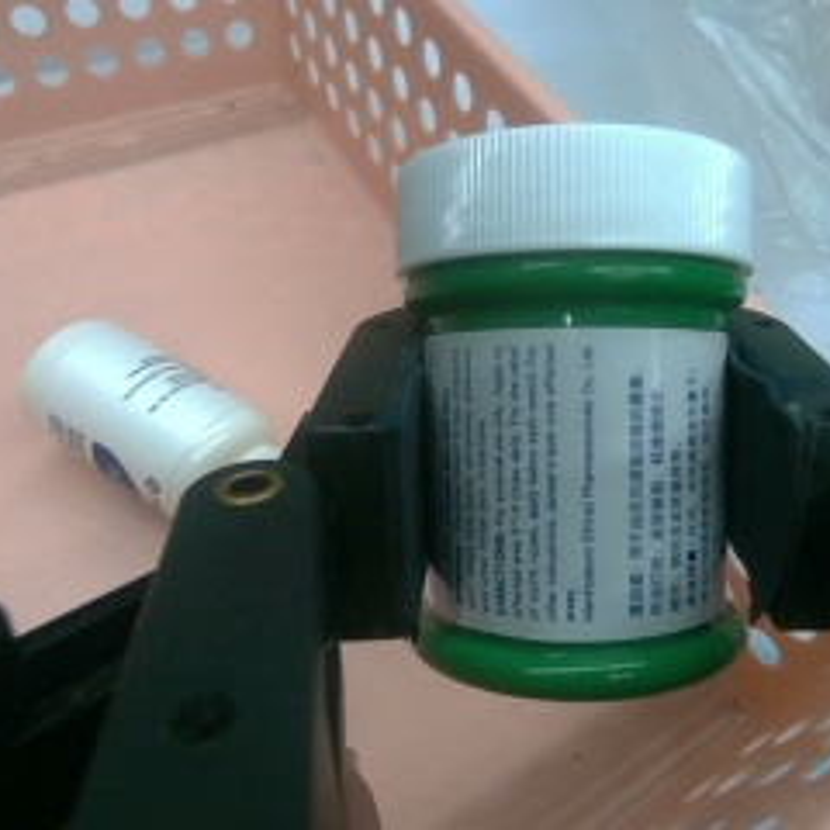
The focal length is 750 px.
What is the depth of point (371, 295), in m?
0.227
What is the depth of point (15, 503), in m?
0.179
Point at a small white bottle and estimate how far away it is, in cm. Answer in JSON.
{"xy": [146, 416], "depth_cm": 16.2}
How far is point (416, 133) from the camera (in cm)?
20.3
